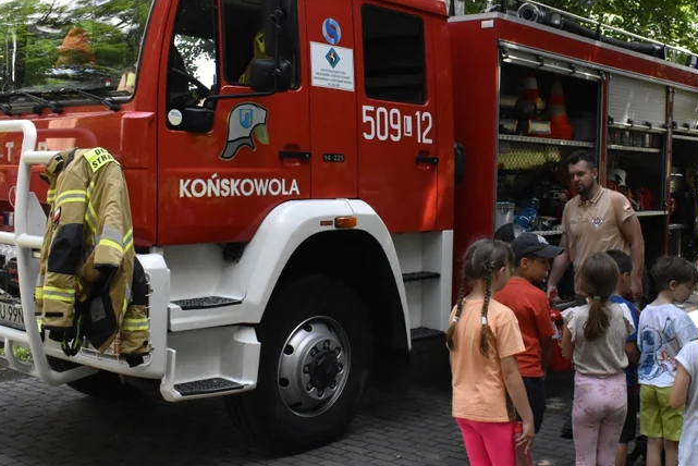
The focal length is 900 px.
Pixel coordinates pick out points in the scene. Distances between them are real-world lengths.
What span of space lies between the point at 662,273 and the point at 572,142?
3.33m

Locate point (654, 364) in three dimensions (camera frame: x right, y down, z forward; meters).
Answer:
(1.54, 0.66, 4.43)

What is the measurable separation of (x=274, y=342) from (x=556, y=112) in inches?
139

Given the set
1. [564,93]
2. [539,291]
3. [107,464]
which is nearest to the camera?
[539,291]

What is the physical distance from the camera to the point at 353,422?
630cm

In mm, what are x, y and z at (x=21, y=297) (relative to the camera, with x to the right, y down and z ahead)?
(-1716, 340, 4924)

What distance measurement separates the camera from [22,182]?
479 cm

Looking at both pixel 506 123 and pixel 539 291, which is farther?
pixel 506 123

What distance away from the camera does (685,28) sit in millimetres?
12738

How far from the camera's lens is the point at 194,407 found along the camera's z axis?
668cm

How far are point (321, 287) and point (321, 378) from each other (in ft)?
1.81

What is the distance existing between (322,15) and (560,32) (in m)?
2.51

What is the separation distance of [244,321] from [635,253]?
2.56m

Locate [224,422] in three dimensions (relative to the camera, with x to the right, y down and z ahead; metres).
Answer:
(-0.84, 1.30, 6.30)

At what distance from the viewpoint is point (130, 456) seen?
5.59 meters

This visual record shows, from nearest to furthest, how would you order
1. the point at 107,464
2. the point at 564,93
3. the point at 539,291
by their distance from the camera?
the point at 539,291 < the point at 107,464 < the point at 564,93

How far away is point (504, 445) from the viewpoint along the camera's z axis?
12.2 feet

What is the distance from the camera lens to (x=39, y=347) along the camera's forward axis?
4.87 metres

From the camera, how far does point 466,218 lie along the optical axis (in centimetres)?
666

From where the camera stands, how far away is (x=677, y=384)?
3561mm

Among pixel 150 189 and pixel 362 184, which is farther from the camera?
pixel 362 184

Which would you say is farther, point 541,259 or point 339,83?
point 339,83

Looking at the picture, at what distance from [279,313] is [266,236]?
0.50 metres
